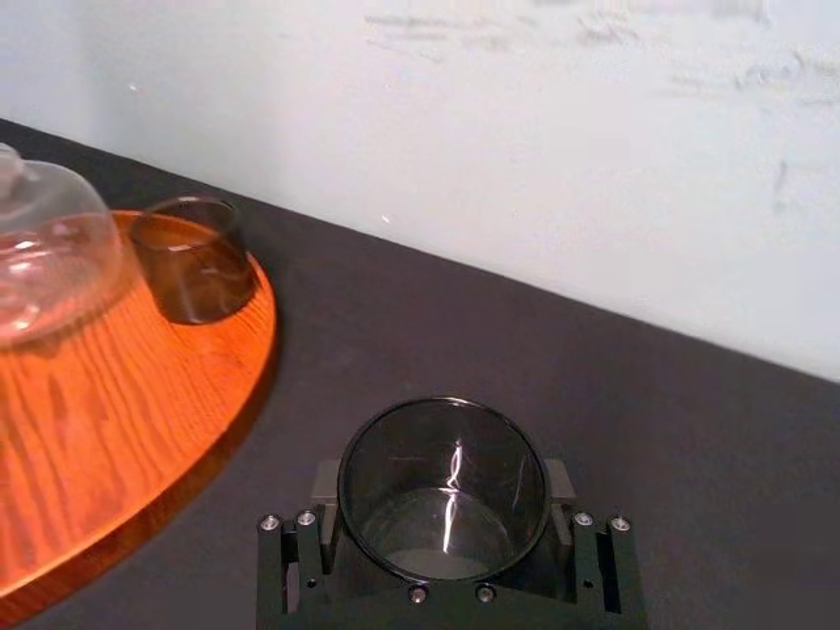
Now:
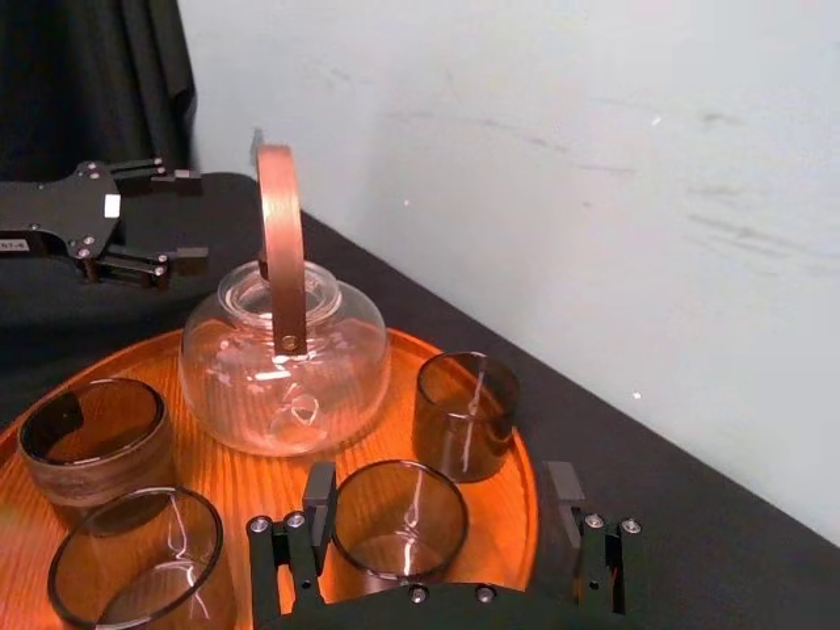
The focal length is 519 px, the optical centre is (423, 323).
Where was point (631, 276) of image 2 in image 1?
[344, 98]
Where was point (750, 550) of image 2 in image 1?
[477, 311]
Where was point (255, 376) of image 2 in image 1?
out of view
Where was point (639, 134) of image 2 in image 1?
out of view
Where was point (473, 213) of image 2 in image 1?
[195, 77]
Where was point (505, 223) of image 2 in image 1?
[226, 79]
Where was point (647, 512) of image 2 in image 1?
[391, 306]
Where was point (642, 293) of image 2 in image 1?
[357, 113]
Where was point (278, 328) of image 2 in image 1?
out of view
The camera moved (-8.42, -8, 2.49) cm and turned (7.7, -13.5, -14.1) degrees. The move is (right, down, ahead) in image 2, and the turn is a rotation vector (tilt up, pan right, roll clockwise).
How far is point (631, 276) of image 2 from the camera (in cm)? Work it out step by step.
Same point in image 1: (344, 98)
Lens distortion: small
Without the rotation = (344, 98) rotated by (-7.7, 13.5, 14.1) degrees = (513, 179)
Disparity in x = 513 − 631 = -118 px
Pixels from centre = 513 − 423 = 90 px
Depth = (focal length × move right − pixels from centre × move ahead) ÷ disparity = (519 × (-8.42) − 90 × 2.49) ÷ (-118) = (-4369.98 − 224.1) ÷ (-118) = -4594.08 ÷ (-118) = 38.9 cm
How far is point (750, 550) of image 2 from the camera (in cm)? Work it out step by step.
Same point in image 1: (477, 311)
Lens distortion: small
Without the rotation = (477, 311) rotated by (-7.7, 13.5, 14.1) degrees = (599, 412)
Disparity in x = 599 − 750 = -151 px
Pixels from centre = 599 − 423 = 176 px
Depth = (focal length × move right − pixels from centre × move ahead) ÷ disparity = (519 × (-8.42) − 176 × 2.49) ÷ (-151) = (-4369.98 − 438.24) ÷ (-151) = -4808.22 ÷ (-151) = 31.8 cm
